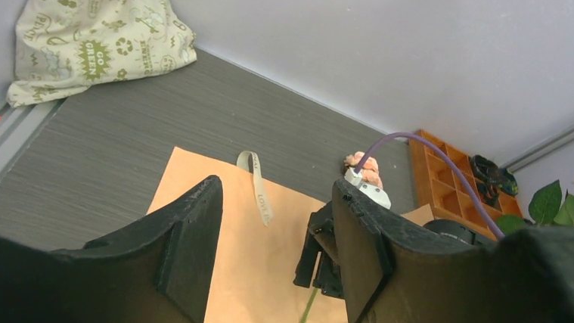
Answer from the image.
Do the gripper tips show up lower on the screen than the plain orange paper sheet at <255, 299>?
No.
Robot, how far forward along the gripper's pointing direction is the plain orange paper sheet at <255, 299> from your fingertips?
~2 inches.
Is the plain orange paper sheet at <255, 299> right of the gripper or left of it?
Left.
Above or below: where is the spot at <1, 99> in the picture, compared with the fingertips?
Above.
